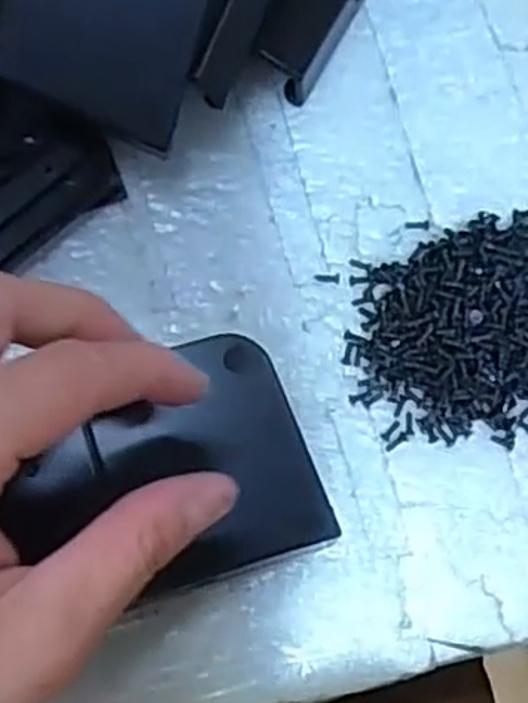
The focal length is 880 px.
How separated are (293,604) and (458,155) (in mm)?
172

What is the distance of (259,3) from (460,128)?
0.086m

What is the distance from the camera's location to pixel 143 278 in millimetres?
305

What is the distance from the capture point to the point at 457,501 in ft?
0.964

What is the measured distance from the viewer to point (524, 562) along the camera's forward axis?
0.292 meters

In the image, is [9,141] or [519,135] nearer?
[9,141]

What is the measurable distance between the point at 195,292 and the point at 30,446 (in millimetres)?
142

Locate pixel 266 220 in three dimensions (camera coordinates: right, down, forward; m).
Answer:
(0.001, -0.045, 0.315)

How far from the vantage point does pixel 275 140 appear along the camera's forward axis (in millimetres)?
323

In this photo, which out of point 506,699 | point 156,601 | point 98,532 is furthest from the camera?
point 506,699

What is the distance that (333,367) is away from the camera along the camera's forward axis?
30.3 centimetres

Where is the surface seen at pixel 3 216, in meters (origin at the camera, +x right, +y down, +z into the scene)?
(-0.086, -0.044, 0.294)

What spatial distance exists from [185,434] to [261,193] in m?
0.092

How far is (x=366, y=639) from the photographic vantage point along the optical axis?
0.281 m

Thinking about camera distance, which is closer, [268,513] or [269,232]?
[268,513]

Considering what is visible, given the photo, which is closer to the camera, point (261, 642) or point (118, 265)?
point (261, 642)

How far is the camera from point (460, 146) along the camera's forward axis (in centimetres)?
33.2

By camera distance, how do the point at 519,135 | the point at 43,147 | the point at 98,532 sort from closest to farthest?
the point at 98,532 < the point at 43,147 < the point at 519,135

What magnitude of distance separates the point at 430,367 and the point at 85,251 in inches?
4.86

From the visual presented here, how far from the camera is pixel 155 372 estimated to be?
0.199 meters

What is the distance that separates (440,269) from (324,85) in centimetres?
8.2

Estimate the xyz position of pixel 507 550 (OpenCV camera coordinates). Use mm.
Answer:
(82, 67, 292)

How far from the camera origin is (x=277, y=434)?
10.91 inches
